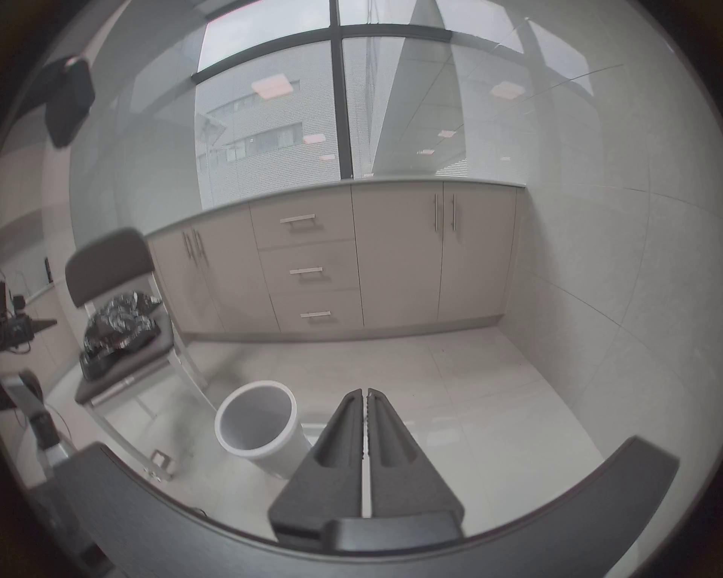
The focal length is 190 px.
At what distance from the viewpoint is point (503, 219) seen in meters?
0.736

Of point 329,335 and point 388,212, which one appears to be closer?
point 388,212

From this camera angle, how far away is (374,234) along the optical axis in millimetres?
786

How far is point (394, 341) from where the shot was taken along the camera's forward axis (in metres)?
1.029

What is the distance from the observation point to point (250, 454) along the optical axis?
310mm

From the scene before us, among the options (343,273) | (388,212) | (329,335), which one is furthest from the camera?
(329,335)

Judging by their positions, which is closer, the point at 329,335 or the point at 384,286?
the point at 384,286

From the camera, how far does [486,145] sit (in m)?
0.847

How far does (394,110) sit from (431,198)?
32.79 inches

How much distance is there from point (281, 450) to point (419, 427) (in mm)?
461

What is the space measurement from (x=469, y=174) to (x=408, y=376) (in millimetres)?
1320

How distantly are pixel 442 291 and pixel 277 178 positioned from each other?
1.207 metres

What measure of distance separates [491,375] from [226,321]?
1.396m

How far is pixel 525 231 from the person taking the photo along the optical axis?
2.338 ft

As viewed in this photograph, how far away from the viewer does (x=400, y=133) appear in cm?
103.9

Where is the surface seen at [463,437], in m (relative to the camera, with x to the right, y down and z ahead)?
(0.345, 0.497, 0.510)

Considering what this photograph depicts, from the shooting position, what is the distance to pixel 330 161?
1055 millimetres

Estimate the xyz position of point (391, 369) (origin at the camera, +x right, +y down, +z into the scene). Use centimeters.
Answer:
(13.9, 36.4, 85.1)

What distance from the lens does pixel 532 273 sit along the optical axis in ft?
2.326

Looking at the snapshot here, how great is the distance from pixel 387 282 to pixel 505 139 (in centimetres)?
95.6

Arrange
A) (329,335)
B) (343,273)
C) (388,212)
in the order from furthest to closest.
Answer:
(329,335) → (343,273) → (388,212)

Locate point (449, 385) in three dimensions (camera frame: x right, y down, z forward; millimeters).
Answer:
(370, 398, 724)

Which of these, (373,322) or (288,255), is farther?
(373,322)
